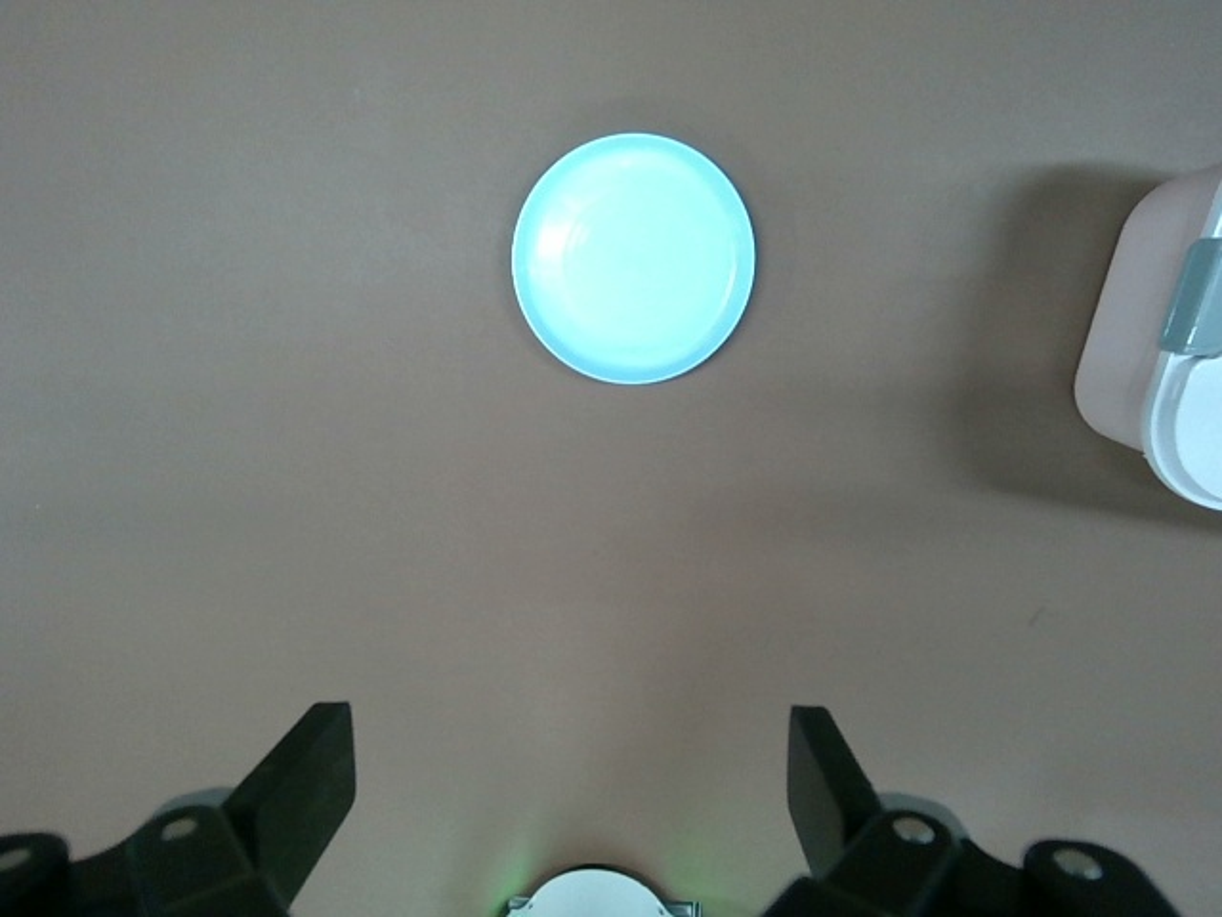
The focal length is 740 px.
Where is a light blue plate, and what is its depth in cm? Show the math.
Location: (634, 243)
Endpoints: (632, 134), (632, 383)
Apparent size = 383 - 134 = 249 px
Real size ≈ 18.5 cm
Distance = focal length × real size / apparent size = 740 × 18.5 / 249 = 55.0 cm
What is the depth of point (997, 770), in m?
0.666
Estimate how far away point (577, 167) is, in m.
0.555
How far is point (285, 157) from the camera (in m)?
0.577
